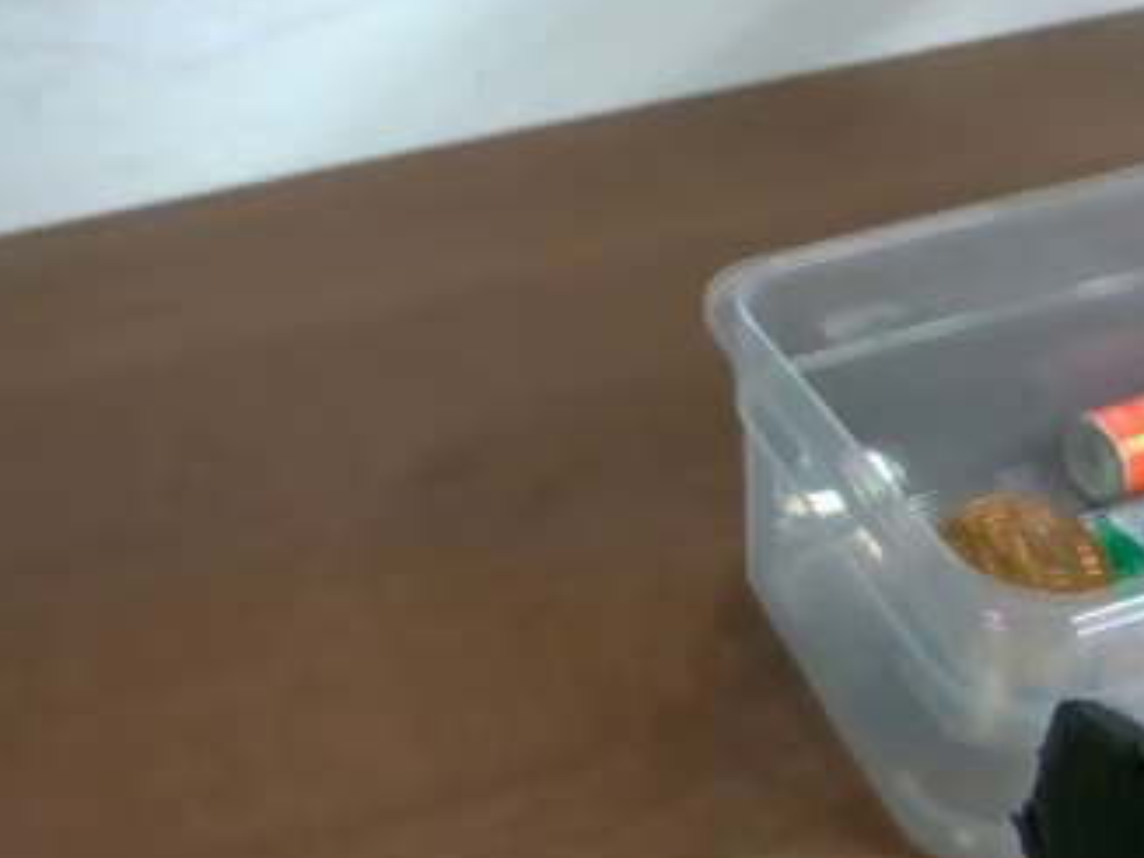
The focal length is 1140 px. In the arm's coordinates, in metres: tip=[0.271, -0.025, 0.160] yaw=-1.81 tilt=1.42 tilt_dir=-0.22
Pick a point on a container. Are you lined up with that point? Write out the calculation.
Container: pixel (928, 334)
Going straight down, the gripper lands: below the picture
Offset right in the picture ≈ 0.117 m
Offset up in the picture ≈ 0.220 m
Picture right, in the arm's axes = (cos(yaw), sin(yaw)) = (cos(-1.81), sin(-1.81)) = (-0.237, -0.972)
Picture up, in the arm's axes = (-sin(yaw), cos(yaw)) = (0.972, -0.237)
Move = offset right * picture right + offset up * picture up = 0.117 * (-0.237, -0.972) + 0.220 * (0.972, -0.237) = (0.186, -0.166) m
Target = tip + move = (0.271, -0.025) + (0.186, -0.166) = (0.457, -0.191) m
Distance to move = sqrt(0.186^2 + (-0.166)^2) = 0.249 m
Lined up (within 0.02 m)? 0.249 >= 0.02, so no
